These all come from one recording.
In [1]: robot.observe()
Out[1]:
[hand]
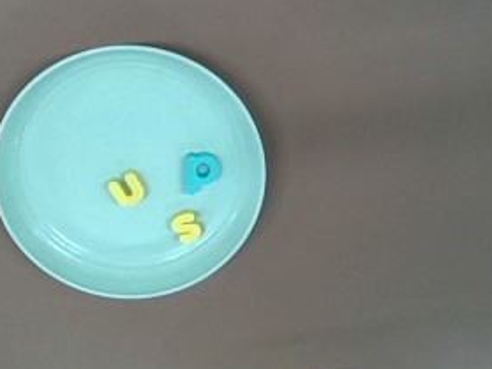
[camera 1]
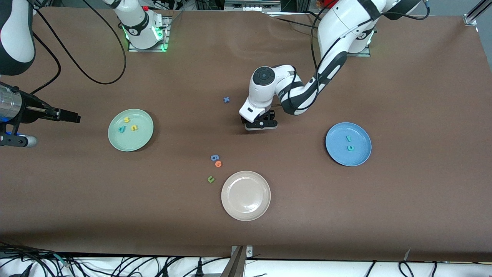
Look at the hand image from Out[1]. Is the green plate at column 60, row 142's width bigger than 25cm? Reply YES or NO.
NO
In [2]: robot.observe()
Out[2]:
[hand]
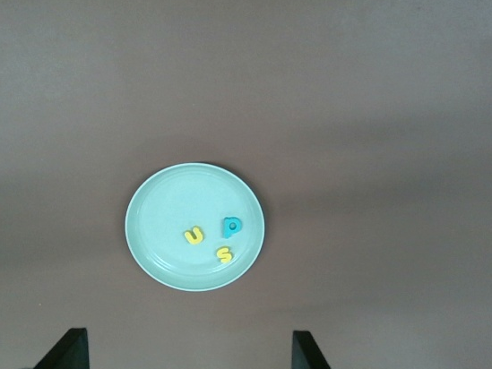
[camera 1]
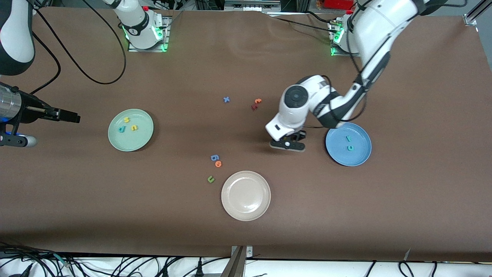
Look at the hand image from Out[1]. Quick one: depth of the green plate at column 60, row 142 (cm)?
50.4
